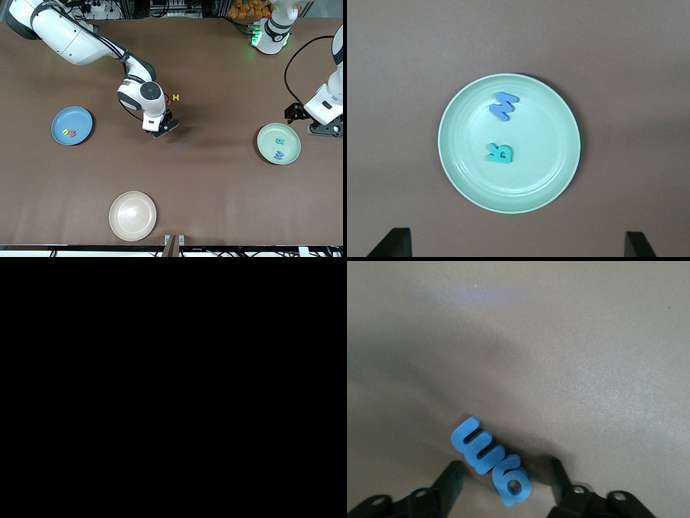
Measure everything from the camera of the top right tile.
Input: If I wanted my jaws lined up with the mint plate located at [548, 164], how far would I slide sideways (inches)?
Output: right: 0.8 inches
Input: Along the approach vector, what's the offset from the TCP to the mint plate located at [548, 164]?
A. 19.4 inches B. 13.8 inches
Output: B
